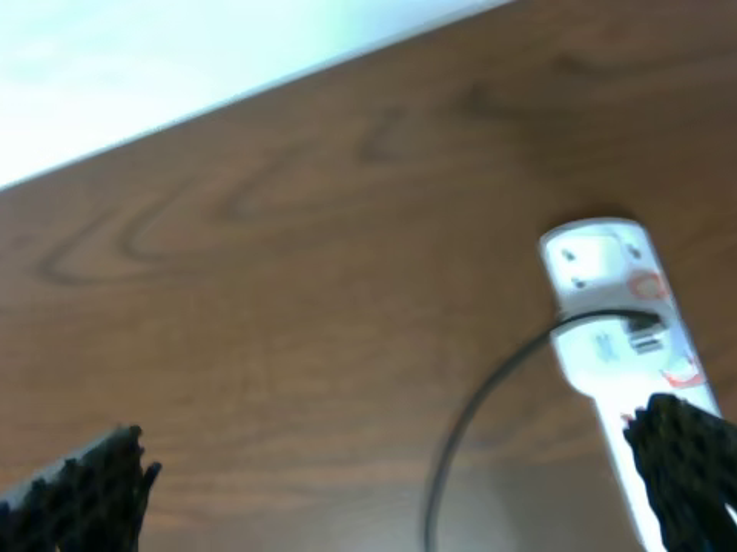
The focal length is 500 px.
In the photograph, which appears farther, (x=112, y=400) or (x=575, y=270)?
(x=112, y=400)

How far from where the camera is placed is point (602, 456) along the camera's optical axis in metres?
0.32

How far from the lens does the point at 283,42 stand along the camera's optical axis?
40.3cm

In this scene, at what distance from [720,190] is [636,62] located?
11.6 cm

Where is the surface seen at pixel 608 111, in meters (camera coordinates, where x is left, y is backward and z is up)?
(-0.180, -0.370, 0.124)

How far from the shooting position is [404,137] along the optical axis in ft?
1.34

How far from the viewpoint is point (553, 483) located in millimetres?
329

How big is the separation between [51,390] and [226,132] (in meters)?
0.28

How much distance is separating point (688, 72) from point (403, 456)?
0.35m

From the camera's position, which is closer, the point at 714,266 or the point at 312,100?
the point at 714,266

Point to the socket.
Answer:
[593, 264]

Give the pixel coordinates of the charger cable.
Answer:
[458, 431]

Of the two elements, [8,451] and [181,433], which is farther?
[8,451]

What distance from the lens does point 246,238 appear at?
0.43m

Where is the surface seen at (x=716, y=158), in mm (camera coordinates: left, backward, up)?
(-243, -344, 82)

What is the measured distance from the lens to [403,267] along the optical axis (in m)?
0.39

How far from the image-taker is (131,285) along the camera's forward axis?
44.9 cm

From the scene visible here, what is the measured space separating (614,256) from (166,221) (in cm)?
37.0

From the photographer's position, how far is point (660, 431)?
0.09m
